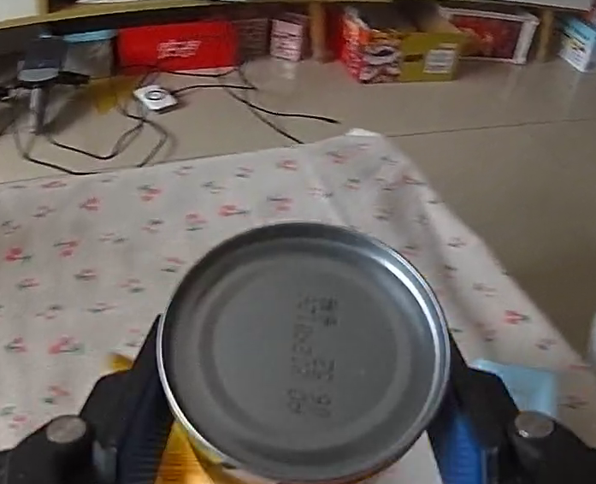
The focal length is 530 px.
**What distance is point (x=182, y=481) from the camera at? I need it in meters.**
It's about 0.212 m away.

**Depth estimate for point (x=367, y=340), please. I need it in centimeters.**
It's 9.3 cm away.

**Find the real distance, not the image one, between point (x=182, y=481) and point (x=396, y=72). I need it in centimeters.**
About 115.4 cm.

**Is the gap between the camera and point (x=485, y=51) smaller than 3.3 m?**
yes

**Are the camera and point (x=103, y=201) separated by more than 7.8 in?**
yes

